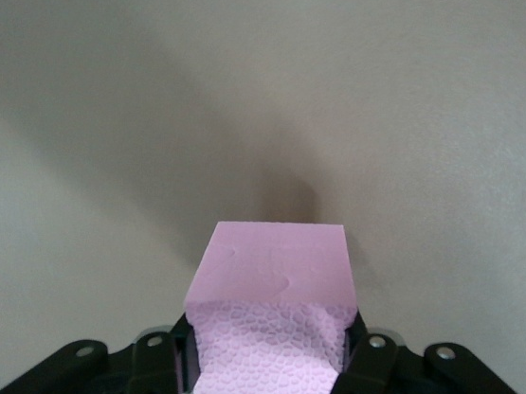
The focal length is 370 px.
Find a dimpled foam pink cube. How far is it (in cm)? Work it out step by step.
Location: (271, 302)
Opposite edges: (186, 313), (355, 313)
Span in the image = 355 - 186 = 169 px
Real span ~ 5.7 cm
Distance = focal length * real span / span in the image = 370 * 5.7 / 169 = 12.5 cm
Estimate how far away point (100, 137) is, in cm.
20.0
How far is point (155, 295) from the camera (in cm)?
22.9
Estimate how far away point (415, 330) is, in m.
0.216
